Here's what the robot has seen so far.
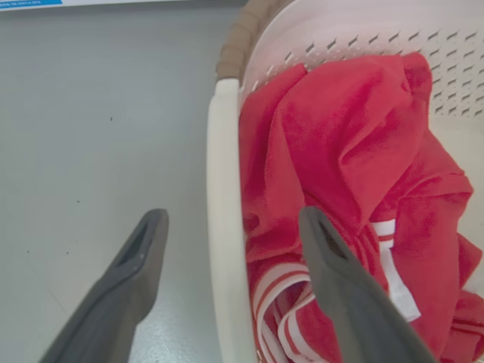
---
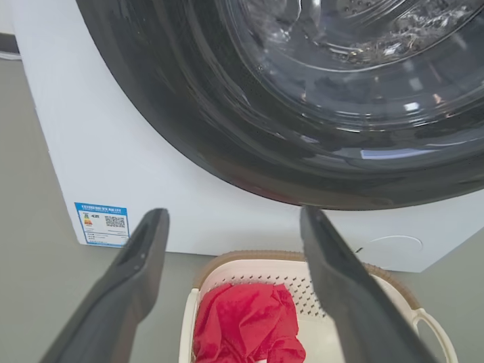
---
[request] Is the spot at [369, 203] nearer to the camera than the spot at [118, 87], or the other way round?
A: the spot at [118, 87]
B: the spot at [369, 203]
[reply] A
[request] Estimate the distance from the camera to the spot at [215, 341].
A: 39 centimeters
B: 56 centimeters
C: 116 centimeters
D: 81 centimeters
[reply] A
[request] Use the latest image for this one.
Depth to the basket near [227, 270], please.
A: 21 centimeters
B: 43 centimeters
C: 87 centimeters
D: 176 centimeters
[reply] B
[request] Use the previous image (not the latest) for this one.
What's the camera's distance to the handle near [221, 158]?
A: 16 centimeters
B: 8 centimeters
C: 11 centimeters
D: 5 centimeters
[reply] C
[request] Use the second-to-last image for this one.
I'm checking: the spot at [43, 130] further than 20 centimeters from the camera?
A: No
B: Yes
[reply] B
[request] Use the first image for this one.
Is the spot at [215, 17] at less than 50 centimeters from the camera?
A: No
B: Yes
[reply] B
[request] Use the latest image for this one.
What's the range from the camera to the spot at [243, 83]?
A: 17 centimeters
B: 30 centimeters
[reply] B
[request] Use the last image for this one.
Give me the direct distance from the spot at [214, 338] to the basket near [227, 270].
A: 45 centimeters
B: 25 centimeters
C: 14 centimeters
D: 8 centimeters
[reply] D
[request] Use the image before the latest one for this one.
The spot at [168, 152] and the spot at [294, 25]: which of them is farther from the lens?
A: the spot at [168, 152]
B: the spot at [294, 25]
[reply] A
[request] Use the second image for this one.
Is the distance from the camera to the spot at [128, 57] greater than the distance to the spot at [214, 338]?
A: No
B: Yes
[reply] A
